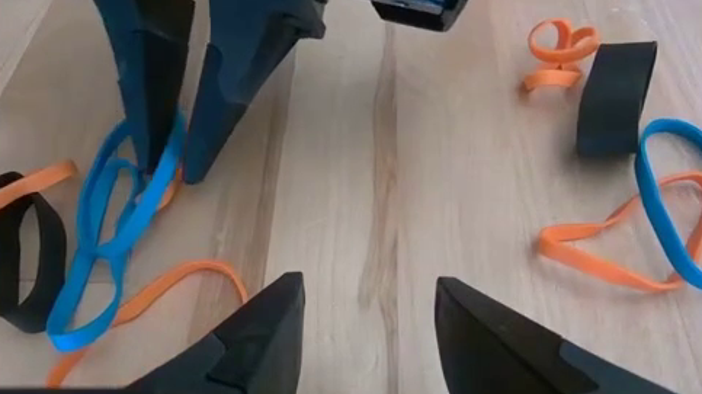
The distance from the camera to the point at (x=353, y=138) is 20.0 cm.
The distance from the camera to the point at (x=173, y=303) is 16.3 cm.
The distance from the camera to the point at (x=664, y=231) is 16.5 cm.
